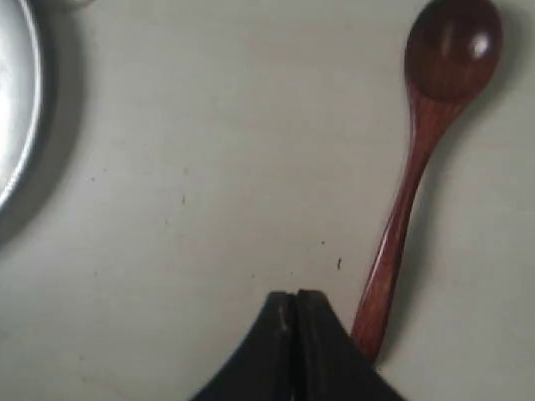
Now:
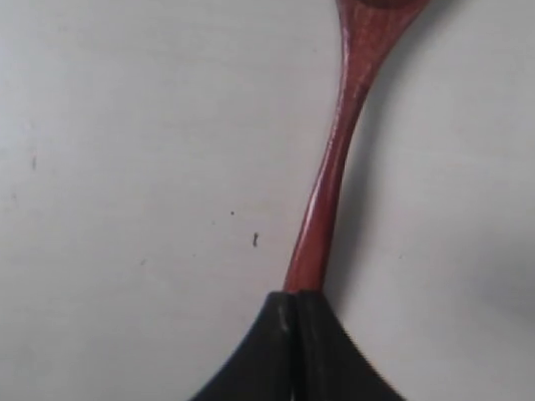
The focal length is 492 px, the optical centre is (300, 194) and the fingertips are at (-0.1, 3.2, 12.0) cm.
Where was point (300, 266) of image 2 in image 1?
[373, 285]
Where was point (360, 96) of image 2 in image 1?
[424, 160]
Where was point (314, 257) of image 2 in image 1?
[384, 281]
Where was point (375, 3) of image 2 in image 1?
[435, 98]
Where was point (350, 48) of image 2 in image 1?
[417, 127]
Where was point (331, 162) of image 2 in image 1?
[400, 208]
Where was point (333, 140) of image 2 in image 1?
[402, 192]
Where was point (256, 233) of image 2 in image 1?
[340, 258]
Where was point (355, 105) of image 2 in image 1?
[420, 168]
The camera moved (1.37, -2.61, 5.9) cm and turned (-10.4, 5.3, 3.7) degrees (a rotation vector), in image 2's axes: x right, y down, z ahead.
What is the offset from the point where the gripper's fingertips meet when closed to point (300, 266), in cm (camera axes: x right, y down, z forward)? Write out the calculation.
Same point in image 1: (373, 285)
Lens distortion: small
Without the rotation = (373, 285) rotated by (10.4, -5.3, -3.7) degrees = (329, 191)
Parallax in y = 191 − 266 = -75 px
Pixels from centre = 191 − 194 = -3 px
Depth = (focal length × move down − pixels from centre × move ahead) ÷ parallax = (492 × (-2.61) − (-3) × 5.9) ÷ (-75) = (-1284.12 − (-17.7)) ÷ (-75) = -1266.42 ÷ (-75) = 16.9 cm
Right of the camera = (x − centre x) × depth ÷ focal length = (300 − 300) × 16.9 ÷ 492 = 0.0 cm
Down from the camera = (y − centre y) × depth ÷ focal length = (266 − 194) × 16.9 ÷ 492 = 2.5 cm
From the fingertips = (right, down, depth) − fingertips = (0.0, 2.5, 16.9) − (-0.1, 3.2, 12.0) = (0.1, -0.7, 4.9) cm
If I closed now, would that point be between the fingertips? no
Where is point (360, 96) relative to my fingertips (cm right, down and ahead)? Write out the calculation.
Same point in image 1: (424, 160)
Lens distortion: small
Without the rotation = (424, 160) rotated by (10.4, -5.3, -3.7) degrees = (374, 63)
Parallax in y = 63 − 96 = -33 px
Pixels from centre = 63 − 194 = -131 px
Depth = (focal length × move down − pixels from centre × move ahead) ÷ parallax = (492 × (-2.61) − (-131) × 5.9) ÷ (-33) = (-1284.12 − (-772.9)) ÷ (-33) = -511.22 ÷ (-33) = 15.5 cm
Right of the camera = (x − centre x) × depth ÷ focal length = (360 − 300) × 15.5 ÷ 492 = 1.9 cm
Down from the camera = (y − centre y) × depth ÷ focal length = (96 − 194) × 15.5 ÷ 492 = -3.1 cm
From the fingertips = (right, down, depth) − fingertips = (1.9, -3.1, 15.5) − (-0.1, 3.2, 12.0) = (2.0, -6.3, 3.5) cm
If I closed now, would that point be between the fingertips? no
